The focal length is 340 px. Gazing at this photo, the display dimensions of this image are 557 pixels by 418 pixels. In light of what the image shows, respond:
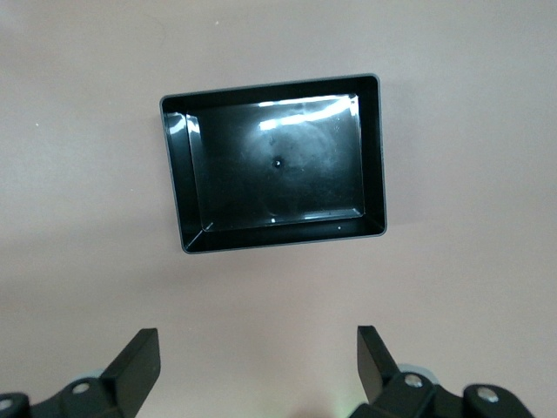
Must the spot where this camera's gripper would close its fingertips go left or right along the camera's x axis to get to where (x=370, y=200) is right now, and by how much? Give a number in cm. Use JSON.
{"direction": "right", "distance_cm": 16.5}

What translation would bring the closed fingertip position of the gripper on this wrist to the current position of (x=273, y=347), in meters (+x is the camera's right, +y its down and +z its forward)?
(-0.003, 0.208, 0.494)

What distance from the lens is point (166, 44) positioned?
1.864 feet

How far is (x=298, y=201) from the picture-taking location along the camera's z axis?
61.3cm

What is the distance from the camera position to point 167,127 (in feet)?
1.690

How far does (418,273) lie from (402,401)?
1.913ft

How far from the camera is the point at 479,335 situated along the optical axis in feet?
2.125

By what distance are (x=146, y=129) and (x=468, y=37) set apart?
1.873 ft

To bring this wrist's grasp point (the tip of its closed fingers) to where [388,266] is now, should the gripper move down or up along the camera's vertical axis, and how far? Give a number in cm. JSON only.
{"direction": "down", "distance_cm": 4.6}

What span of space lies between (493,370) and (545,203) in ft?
1.113

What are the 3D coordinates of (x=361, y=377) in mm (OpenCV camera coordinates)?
(34, 70, 141)

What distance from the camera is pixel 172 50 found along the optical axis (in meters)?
0.570

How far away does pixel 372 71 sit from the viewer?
571 mm

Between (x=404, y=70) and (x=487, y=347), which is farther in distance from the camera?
(x=487, y=347)

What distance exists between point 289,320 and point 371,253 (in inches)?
7.96

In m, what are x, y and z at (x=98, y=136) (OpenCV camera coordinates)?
(-0.324, -0.132, 0.596)

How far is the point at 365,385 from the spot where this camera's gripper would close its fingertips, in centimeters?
5.5

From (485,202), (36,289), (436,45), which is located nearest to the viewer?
(436,45)

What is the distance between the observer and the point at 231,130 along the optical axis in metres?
0.592

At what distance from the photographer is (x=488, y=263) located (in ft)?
2.043

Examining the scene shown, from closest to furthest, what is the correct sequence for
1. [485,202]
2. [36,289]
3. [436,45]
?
[436,45] < [485,202] < [36,289]

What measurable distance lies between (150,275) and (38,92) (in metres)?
0.377

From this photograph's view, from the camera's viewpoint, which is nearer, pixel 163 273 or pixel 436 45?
pixel 436 45

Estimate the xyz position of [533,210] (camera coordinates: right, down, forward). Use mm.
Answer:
(457, 0, 604)

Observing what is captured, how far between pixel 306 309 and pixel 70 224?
471 millimetres

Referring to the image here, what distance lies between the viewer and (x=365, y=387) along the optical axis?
134 mm
